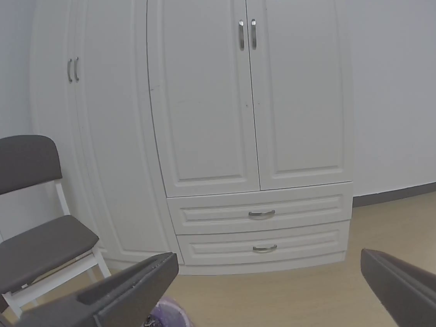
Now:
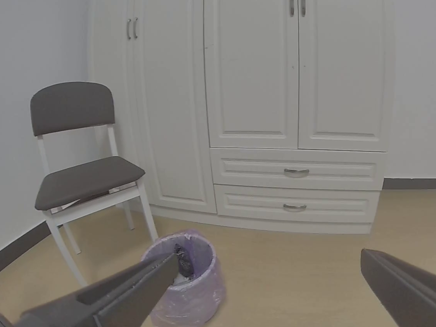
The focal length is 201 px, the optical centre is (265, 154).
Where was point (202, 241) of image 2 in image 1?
[171, 308]
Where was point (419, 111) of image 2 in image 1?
[378, 128]
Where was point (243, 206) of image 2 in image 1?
[210, 253]
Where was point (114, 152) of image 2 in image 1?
[65, 210]
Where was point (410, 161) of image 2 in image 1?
[375, 177]
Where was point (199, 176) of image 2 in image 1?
[160, 228]
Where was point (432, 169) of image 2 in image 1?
[396, 181]
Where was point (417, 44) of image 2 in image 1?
[370, 62]
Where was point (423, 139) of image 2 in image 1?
[385, 154]
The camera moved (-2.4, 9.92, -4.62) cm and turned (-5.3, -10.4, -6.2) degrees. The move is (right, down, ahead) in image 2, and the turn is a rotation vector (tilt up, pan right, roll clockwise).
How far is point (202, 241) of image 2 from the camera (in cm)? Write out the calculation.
Same point in image 1: (171, 308)
Lens distortion: too large to triangulate
Depth ≈ 59.9 cm
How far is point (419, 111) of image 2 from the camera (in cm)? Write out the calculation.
Same point in image 1: (378, 128)
Lens distortion: too large to triangulate
Depth ≈ 117.0 cm
